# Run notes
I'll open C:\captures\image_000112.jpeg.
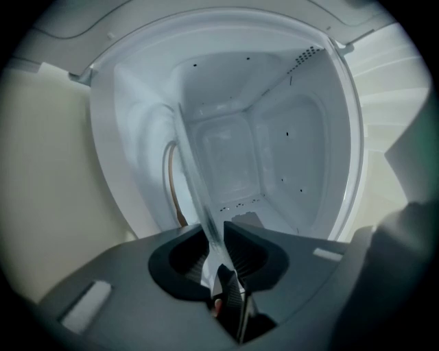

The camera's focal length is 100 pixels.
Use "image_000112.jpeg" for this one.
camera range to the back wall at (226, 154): 290 millimeters
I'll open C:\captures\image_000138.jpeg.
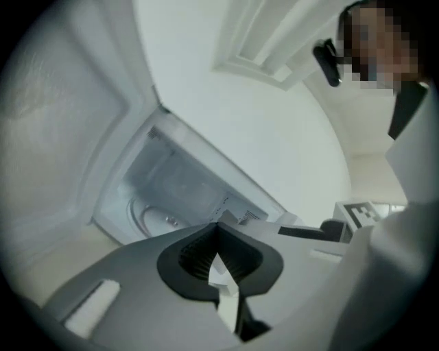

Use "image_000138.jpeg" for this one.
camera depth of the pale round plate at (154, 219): 250 millimeters
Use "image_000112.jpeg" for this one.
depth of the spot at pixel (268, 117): 184 millimeters
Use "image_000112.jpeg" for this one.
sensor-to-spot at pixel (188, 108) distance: 192 millimeters
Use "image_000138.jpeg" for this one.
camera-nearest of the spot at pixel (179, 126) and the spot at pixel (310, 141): the spot at pixel (179, 126)
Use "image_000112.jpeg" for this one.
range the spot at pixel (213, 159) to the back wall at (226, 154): 38 millimeters
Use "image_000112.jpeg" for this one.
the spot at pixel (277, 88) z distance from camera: 114 millimeters
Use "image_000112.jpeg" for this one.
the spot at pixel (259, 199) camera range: 302 millimeters
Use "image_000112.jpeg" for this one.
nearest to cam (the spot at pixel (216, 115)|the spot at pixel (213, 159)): the spot at pixel (216, 115)
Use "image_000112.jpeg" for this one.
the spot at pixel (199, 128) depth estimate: 265 millimeters
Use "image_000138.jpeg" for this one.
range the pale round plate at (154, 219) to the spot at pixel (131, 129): 238 millimeters
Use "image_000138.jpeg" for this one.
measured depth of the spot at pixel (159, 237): 67 millimeters
